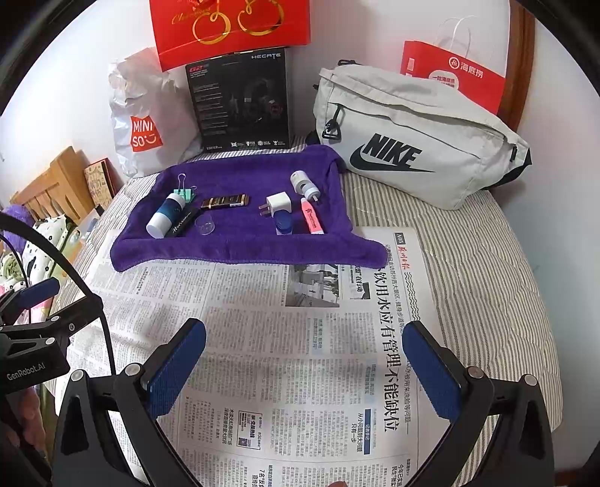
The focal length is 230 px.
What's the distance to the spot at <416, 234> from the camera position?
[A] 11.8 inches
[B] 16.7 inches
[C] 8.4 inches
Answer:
A
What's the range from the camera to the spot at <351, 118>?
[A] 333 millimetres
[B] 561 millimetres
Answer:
A
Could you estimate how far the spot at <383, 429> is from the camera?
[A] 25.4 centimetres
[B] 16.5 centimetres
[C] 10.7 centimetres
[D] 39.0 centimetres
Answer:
B
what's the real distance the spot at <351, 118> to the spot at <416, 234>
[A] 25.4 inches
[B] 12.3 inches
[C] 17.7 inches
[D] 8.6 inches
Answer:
D
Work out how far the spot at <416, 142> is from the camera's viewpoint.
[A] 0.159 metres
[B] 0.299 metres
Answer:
B
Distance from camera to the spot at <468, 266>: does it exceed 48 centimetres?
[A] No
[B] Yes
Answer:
A
